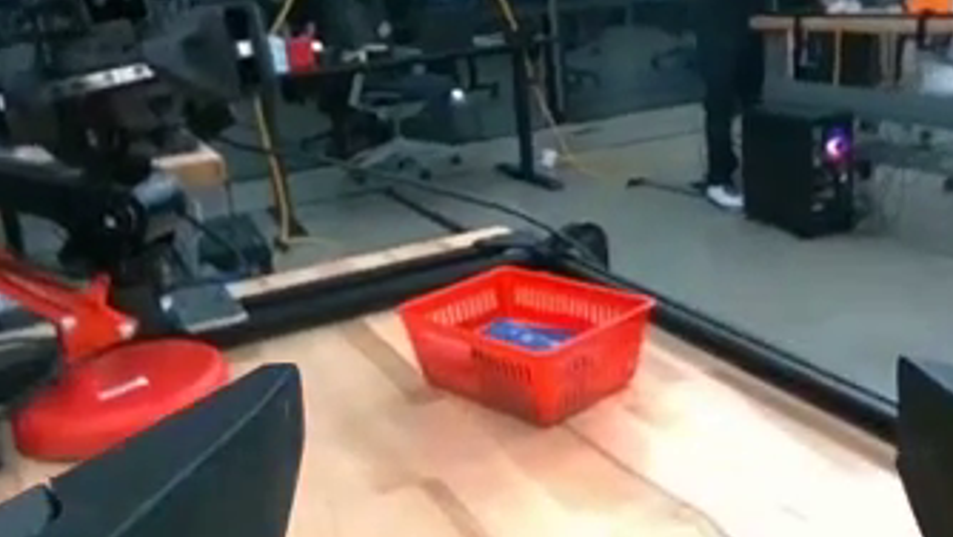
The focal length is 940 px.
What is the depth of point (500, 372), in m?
0.610
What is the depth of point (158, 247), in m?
0.728
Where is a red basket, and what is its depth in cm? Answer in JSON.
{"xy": [526, 384], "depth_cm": 59.4}
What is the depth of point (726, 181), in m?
4.085
